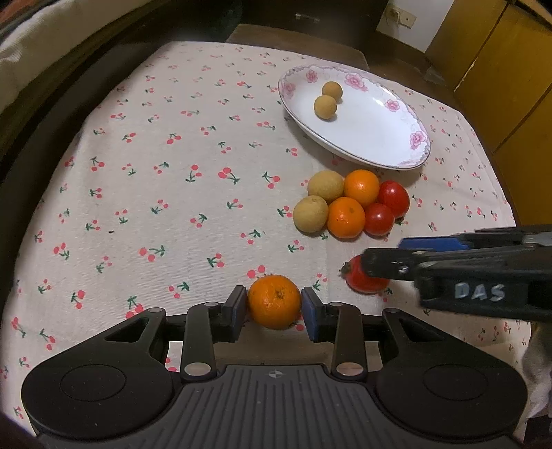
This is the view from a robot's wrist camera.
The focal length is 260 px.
Question: Would you mind estimating how wide the tan fruit located at 311,211 is, in inches?
Answer: 1.1

Question: depth from camera for the mandarin located at 361,186
[inches]
Answer: 8.3

Question: The flowered white plate located at 374,128 — depth, in inches?
Answer: 11.3

